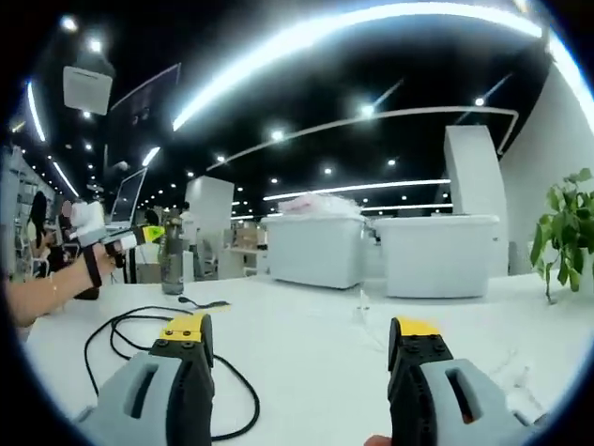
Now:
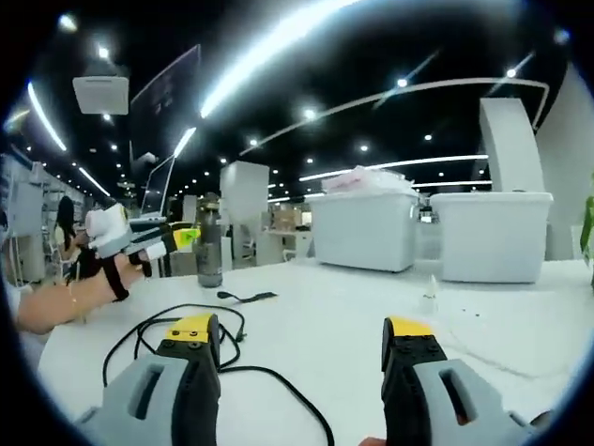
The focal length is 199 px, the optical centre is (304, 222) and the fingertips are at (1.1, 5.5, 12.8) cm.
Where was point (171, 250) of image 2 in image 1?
[141, 243]
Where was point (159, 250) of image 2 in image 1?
[131, 241]
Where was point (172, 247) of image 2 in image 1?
[142, 240]
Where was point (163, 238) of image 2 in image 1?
[135, 232]
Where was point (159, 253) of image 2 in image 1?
[131, 244]
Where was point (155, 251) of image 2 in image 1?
[128, 242]
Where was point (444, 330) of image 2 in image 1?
[371, 337]
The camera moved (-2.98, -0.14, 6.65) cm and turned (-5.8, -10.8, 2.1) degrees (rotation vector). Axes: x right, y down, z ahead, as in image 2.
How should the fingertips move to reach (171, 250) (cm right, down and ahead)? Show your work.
In image 1: (141, 243)
Lens distortion: too large to triangulate
Estimated depth ≈ 25.6 cm
Right of the camera ≈ -20.8 cm
Down from the camera ≈ 4.3 cm
Offset = (right, down, depth) - fingertips = (-20.8, 4.3, 25.6) - (1.1, 5.5, 12.8) = (-21.9, -1.2, 12.8) cm
Would the fingertips close on that exact spot? no
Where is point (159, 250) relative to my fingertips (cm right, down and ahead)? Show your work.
In image 1: (131, 241)
Lens distortion: too large to triangulate
Estimated depth ≈ 24.1 cm
Right of the camera ≈ -22.0 cm
Down from the camera ≈ 4.2 cm
Offset = (right, down, depth) - fingertips = (-22.0, 4.2, 24.1) - (1.1, 5.5, 12.8) = (-23.1, -1.3, 11.3) cm
Would the fingertips close on that exact spot? no
